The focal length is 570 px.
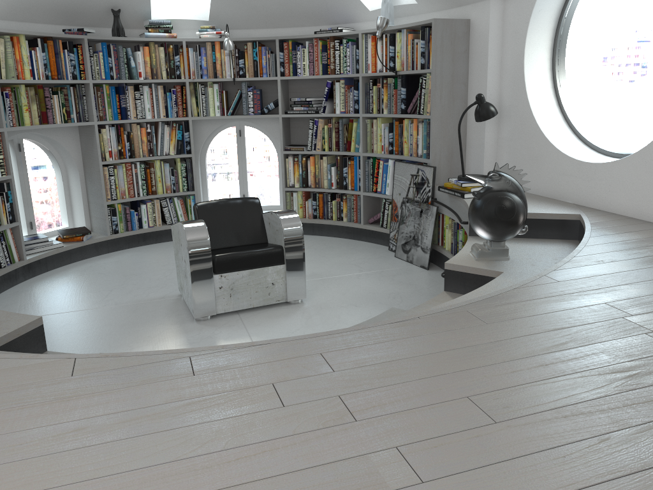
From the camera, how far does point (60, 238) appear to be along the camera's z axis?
5341mm

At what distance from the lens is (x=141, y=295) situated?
439 centimetres

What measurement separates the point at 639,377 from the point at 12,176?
469 cm

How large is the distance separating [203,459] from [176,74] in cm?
504

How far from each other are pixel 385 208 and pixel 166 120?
2380 millimetres

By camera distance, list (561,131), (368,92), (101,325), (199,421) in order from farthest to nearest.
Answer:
(368,92)
(561,131)
(101,325)
(199,421)

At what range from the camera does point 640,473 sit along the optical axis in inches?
47.2

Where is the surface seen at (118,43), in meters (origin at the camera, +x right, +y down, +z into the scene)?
(-2.08, -1.84, 5.65)

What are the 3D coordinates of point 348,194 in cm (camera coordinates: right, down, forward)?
(23, -35, 593)

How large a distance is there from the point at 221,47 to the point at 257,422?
17.3 feet

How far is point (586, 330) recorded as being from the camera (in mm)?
1905

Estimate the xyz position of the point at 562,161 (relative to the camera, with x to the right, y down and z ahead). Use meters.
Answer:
(1.68, -0.48, 4.02)

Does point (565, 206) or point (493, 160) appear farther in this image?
point (493, 160)

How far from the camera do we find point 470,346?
181 centimetres

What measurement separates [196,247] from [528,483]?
2888 millimetres

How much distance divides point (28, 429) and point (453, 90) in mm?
4159

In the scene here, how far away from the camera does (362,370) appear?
167 centimetres

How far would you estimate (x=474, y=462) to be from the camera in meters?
1.24

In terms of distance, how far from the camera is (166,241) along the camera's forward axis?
5975 mm

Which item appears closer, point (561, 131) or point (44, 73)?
point (561, 131)

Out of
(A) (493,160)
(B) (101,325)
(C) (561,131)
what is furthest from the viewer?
(A) (493,160)

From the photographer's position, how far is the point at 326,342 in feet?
6.12

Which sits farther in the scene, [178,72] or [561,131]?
[178,72]
